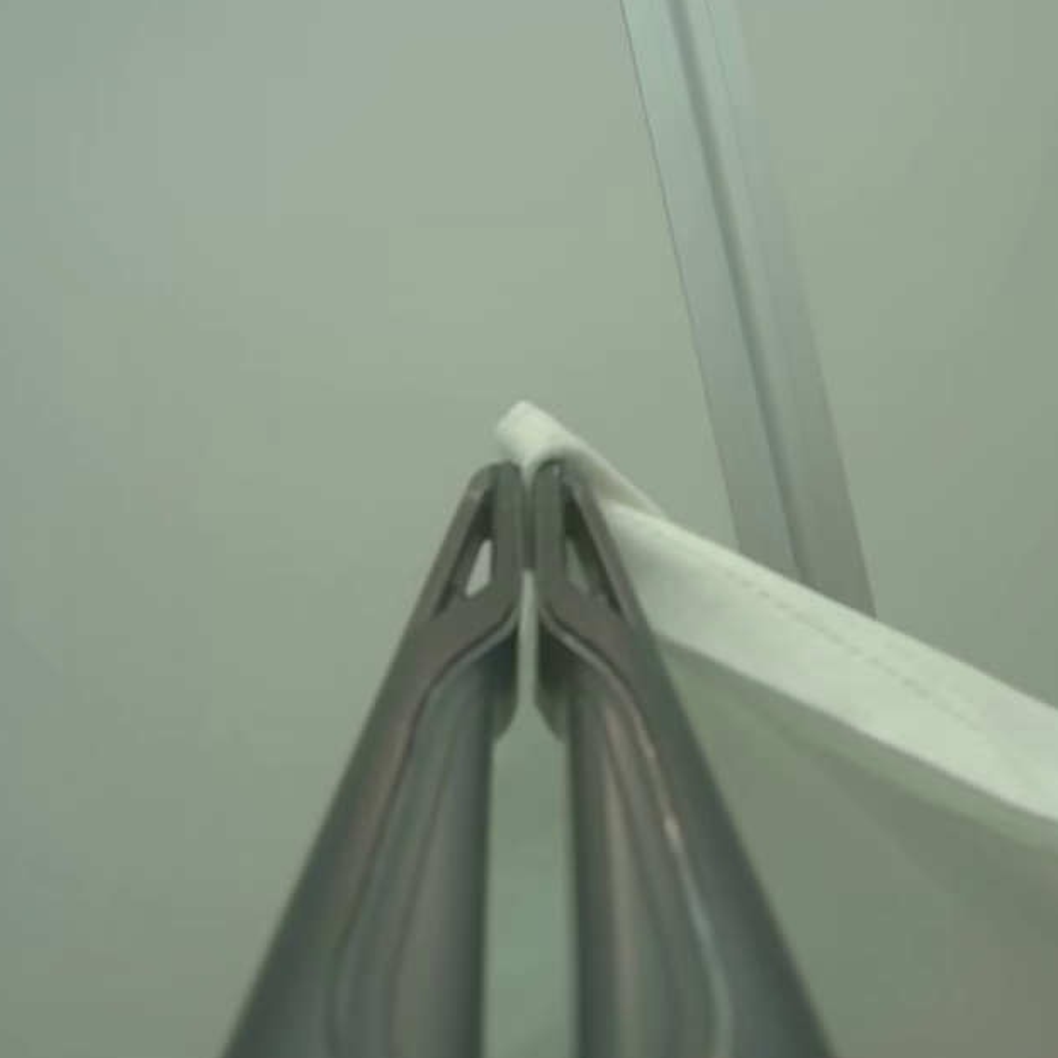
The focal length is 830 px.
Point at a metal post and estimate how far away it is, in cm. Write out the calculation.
Location: (729, 235)
Edges: (675, 248), (787, 223)
Size in the image = sqrt((787 - 675)^2 + (248 - 223)^2) = 115 px
True size: about 6.5 cm
Depth = focal length * true size / size in the image = 830 * 6.5 / 115 = 46.9 cm
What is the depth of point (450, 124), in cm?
43.9
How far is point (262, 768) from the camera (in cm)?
36.9
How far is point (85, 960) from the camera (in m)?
0.350
